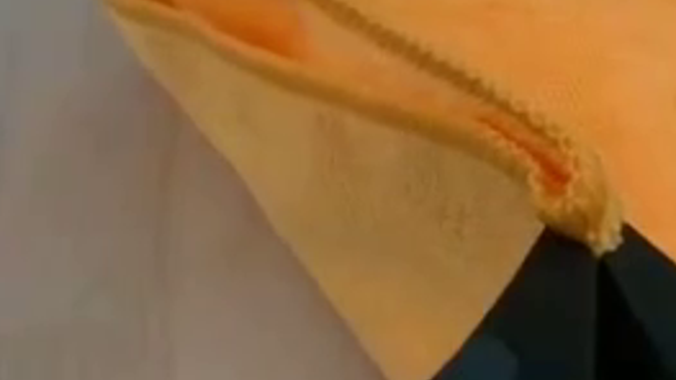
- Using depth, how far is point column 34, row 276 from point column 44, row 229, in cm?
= 1.3
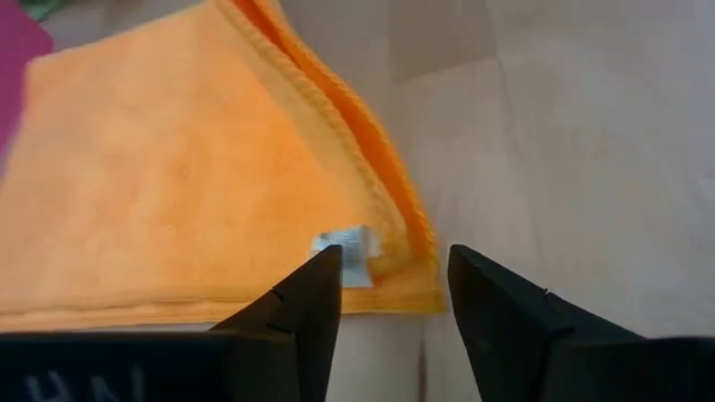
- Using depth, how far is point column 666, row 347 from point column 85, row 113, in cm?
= 30.5
